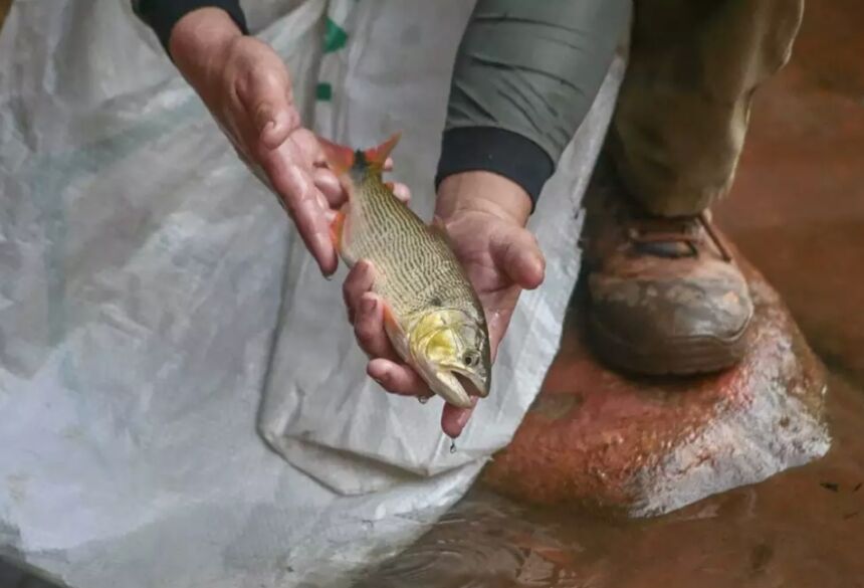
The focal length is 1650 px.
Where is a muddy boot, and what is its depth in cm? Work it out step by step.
Location: (661, 289)
Endpoints: (589, 191), (721, 368)
Apparent size = sqrt((721 - 589)**2 + (368 - 191)**2) = 221 px
True size ~ 18.7 cm
Distance from the camera = focal length * true size / apparent size = 1650 * 18.7 / 221 = 139.6 cm
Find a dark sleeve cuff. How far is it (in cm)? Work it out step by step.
Location: (495, 157)
Endpoints: (441, 145), (554, 170)
Apparent size = sqrt((554 - 441)**2 + (170 - 145)**2) = 116 px
True size ~ 8.0 cm
Distance from the camera = focal length * true size / apparent size = 1650 * 8.0 / 116 = 113.8 cm
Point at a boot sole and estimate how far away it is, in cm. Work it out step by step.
Location: (669, 353)
Endpoints: (595, 351), (745, 353)
Apparent size = sqrt((745 - 595)**2 + (353 - 351)**2) = 150 px
True size ~ 12.5 cm
Distance from the camera = focal length * true size / apparent size = 1650 * 12.5 / 150 = 137.5 cm
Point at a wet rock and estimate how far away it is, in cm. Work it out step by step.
Location: (669, 424)
Endpoints: (485, 469), (823, 385)
Apparent size = sqrt((823 - 485)**2 + (469 - 385)**2) = 348 px
True size ~ 28.5 cm
Distance from the camera = focal length * true size / apparent size = 1650 * 28.5 / 348 = 135.1 cm
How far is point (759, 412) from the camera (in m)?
1.364
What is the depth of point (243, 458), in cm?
132.8
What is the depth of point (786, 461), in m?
1.326
